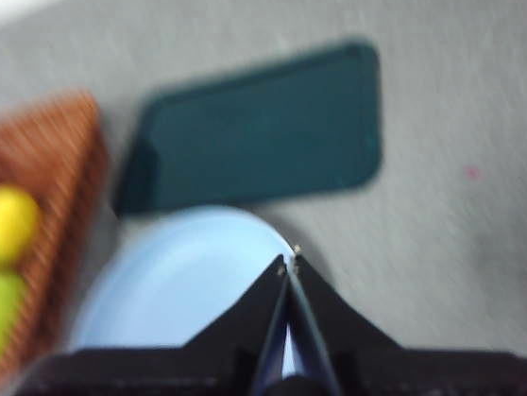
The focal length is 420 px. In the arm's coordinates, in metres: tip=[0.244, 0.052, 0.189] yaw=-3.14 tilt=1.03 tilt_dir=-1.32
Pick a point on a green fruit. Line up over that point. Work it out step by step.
Green fruit: pixel (3, 288)
Spot straight below the gripper: (396, 389)
Gap right in the picture ~ -0.294 m
Gap up in the picture ~ 0.078 m
Picture right, in the arm's axes = (cos(yaw), sin(yaw)) = (cos(-3.14), sin(-3.14)) = (-1.000, -0.002)
Picture up, in the arm's axes = (-sin(yaw), cos(yaw)) = (0.002, -1.000)
Move = gap right * picture right + gap up * picture up = -0.294 * (-1.000, -0.002) + 0.078 * (0.002, -1.000) = (0.294, -0.077) m
Goal = tip + move = (0.244, 0.052) + (0.294, -0.077) = (0.538, -0.025) m
Distance to move = sqrt(0.294**2 + (-0.077)**2) = 0.304 m
Lined up before the move (within 0.02 m)? 0.304 >= 0.02, so no
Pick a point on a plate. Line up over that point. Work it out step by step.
Plate: pixel (169, 284)
Spot straight below the gripper: (396, 389)
Gap right in the picture ~ -0.178 m
Gap up in the picture ~ 0.089 m
Picture right, in the arm's axes = (cos(yaw), sin(yaw)) = (cos(-3.14), sin(-3.14)) = (-1.000, -0.002)
Picture up, in the arm's axes = (-sin(yaw), cos(yaw)) = (0.002, -1.000)
Move = gap right * picture right + gap up * picture up = -0.178 * (-1.000, -0.002) + 0.089 * (0.002, -1.000) = (0.178, -0.089) m
Goal = tip + move = (0.244, 0.052) + (0.178, -0.089) = (0.422, -0.037) m
Distance to move = sqrt(0.178**2 + (-0.089)**2) = 0.199 m
Lined up before the move (within 0.02 m)? 0.199 >= 0.02, so no
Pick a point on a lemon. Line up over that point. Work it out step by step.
Lemon: pixel (9, 210)
Spot straight below the gripper: (396, 389)
Gap right in the picture ~ -0.336 m
Gap up in the picture ~ 0.164 m
Picture right, in the arm's axes = (cos(yaw), sin(yaw)) = (cos(-3.14), sin(-3.14)) = (-1.000, -0.002)
Picture up, in the arm's axes = (-sin(yaw), cos(yaw)) = (0.002, -1.000)
Move = gap right * picture right + gap up * picture up = -0.336 * (-1.000, -0.002) + 0.164 * (0.002, -1.000) = (0.336, -0.163) m
Goal = tip + move = (0.244, 0.052) + (0.336, -0.163) = (0.580, -0.111) m
Distance to move = sqrt(0.336**2 + (-0.163)**2) = 0.373 m
Lined up before the move (within 0.02 m)? 0.373 >= 0.02, so no
